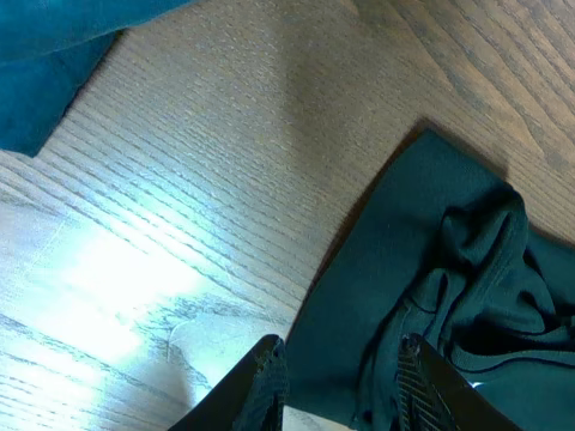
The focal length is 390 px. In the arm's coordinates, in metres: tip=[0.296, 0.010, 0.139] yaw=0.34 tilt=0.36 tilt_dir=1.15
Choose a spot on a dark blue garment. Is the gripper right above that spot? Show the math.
Dark blue garment: pixel (32, 43)
Spot straight below the gripper: (279, 225)
Offset right in the image ~ -0.092 m
Offset up in the image ~ 0.085 m
Image right, in the arm's axes = (cos(yaw), sin(yaw)) = (cos(0.34), sin(0.34)) = (0.943, 0.333)
Image up, in the arm's axes = (-sin(yaw), cos(yaw)) = (-0.333, 0.943)
Move = offset right * image right + offset up * image up = -0.092 * (0.943, 0.333) + 0.085 * (-0.333, 0.943) = (-0.115, 0.050) m
Goal = tip + move = (0.296, 0.010) + (-0.115, 0.050) = (0.181, 0.060) m
Length of the move = sqrt((-0.115)**2 + 0.050**2) = 0.125 m
Lined up (within 0.02 m)? 0.125 >= 0.02, so no
